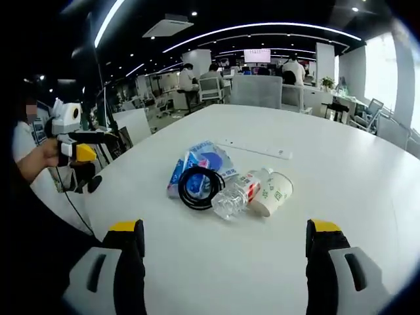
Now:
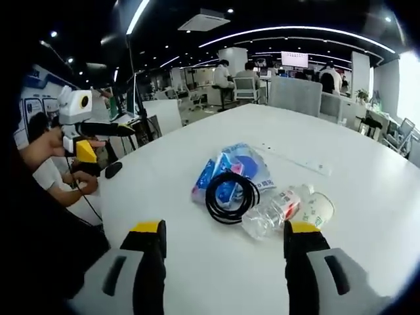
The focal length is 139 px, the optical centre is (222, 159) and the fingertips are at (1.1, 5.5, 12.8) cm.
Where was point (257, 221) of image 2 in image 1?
[224, 203]
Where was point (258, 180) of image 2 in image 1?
[222, 171]
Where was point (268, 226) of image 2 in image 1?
[234, 207]
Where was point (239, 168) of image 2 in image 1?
[205, 163]
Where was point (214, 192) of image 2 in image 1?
[186, 186]
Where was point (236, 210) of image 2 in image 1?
[206, 197]
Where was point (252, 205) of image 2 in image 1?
[219, 191]
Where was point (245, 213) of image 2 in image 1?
[213, 198]
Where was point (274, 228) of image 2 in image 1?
[240, 207]
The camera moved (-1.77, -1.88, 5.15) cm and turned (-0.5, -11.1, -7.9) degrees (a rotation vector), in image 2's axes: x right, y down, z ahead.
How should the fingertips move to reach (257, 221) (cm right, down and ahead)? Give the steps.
Match in image 1: (224, 203)
Lens distortion: too large to triangulate
Estimated depth ≈ 23.1 cm
Right of the camera ≈ 6.3 cm
Down from the camera ≈ 11.3 cm
From the fingertips = (right, down, depth) - fingertips = (6.3, 11.3, 23.1) - (1.1, 5.5, 12.8) = (5.2, 5.8, 10.3) cm
If I closed now, would that point be between the fingertips? no
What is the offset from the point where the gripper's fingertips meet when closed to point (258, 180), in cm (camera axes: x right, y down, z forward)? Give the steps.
Match in image 1: (222, 171)
Lens distortion: too large to triangulate
Estimated depth ≈ 34.3 cm
Right of the camera ≈ 9.0 cm
Down from the camera ≈ 5.4 cm
From the fingertips = (right, down, depth) - fingertips = (9.0, 5.4, 34.3) - (1.1, 5.5, 12.8) = (7.9, -0.1, 21.5) cm
If I closed now, would that point be between the fingertips? no
